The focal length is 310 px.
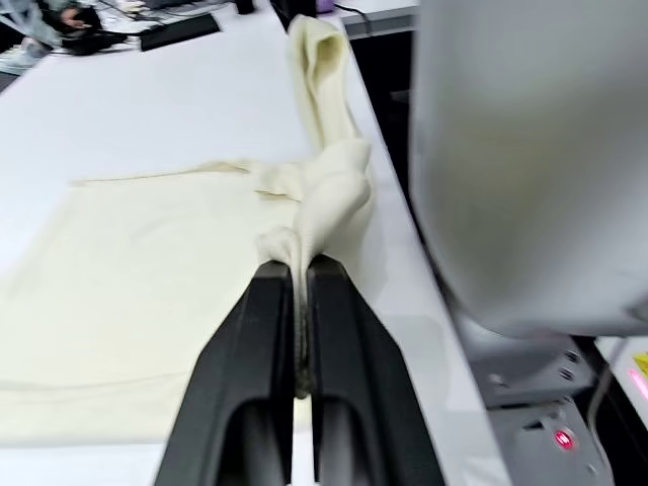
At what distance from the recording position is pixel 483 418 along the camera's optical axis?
0.17 metres

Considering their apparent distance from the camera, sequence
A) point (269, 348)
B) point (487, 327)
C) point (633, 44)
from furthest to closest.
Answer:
1. point (487, 327)
2. point (633, 44)
3. point (269, 348)

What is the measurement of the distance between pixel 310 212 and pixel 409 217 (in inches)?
8.07

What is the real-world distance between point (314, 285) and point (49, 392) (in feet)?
0.80

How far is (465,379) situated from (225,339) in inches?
6.98

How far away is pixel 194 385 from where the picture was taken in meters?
0.06

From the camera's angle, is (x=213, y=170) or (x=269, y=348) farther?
(x=213, y=170)

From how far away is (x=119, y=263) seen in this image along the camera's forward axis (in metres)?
0.28

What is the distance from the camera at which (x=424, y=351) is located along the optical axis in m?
0.20

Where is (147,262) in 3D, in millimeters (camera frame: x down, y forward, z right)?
(7, 277, -157)

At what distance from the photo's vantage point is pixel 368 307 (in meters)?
0.07

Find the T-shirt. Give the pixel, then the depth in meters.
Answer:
(305, 218), 0.092 meters

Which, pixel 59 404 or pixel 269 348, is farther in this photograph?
pixel 59 404

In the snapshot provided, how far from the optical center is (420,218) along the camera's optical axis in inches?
8.47

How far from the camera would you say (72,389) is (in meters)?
0.21

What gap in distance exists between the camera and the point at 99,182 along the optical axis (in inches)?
14.48

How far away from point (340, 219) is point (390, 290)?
15.6 cm

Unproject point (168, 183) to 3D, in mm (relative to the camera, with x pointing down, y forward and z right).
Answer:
(-81, 348, -173)
